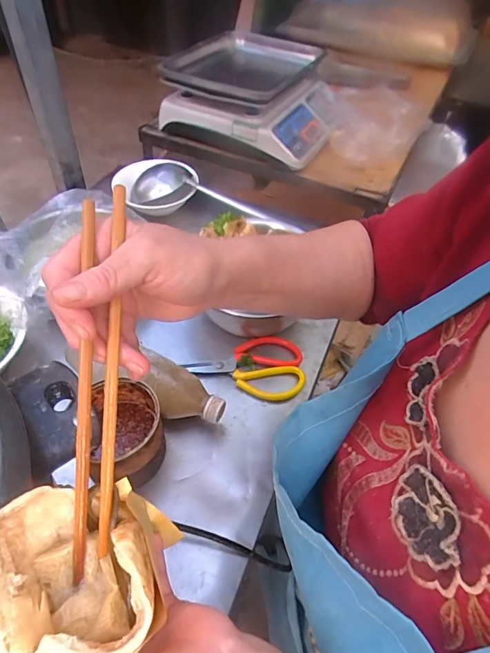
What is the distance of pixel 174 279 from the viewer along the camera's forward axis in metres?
0.237

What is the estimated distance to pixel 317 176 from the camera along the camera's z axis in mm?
804

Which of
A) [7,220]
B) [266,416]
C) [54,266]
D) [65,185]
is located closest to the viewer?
[54,266]

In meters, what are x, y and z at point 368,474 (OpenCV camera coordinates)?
(0.078, 0.093, 0.257)

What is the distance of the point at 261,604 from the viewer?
694 millimetres

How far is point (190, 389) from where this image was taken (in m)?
0.511

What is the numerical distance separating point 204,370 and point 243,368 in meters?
0.058

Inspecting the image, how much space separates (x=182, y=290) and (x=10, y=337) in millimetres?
430

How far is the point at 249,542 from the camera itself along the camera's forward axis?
1.499 ft

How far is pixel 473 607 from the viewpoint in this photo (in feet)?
0.557

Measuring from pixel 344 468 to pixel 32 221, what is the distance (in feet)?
2.072

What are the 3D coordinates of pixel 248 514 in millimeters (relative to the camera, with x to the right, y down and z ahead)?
(4, 217, 471)

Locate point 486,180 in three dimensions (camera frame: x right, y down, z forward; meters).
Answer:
(0.145, -0.088, 0.246)

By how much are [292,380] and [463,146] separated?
93.9 centimetres

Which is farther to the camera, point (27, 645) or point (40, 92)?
point (40, 92)

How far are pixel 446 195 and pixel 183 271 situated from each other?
182 millimetres

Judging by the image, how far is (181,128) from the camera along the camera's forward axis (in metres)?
0.859

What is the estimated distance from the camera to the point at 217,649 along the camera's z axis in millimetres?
215

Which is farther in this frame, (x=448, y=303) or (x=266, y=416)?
(x=266, y=416)

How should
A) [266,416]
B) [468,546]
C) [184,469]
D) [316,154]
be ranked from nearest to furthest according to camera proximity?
[468,546] < [184,469] < [266,416] < [316,154]

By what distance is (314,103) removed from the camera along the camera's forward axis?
892 mm

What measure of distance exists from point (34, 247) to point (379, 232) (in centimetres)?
52.4

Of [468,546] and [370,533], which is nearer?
[468,546]
